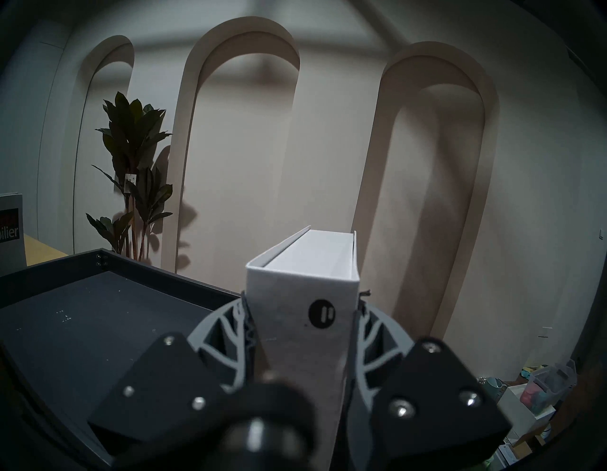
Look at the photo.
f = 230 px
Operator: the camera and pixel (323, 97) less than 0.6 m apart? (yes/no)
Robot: no
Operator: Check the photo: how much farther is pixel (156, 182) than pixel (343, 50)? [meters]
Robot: 0.25 m
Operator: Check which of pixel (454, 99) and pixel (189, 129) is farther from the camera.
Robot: pixel (189, 129)
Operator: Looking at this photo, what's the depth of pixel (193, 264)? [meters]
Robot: 1.82 m
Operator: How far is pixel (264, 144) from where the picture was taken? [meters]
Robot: 1.59 m
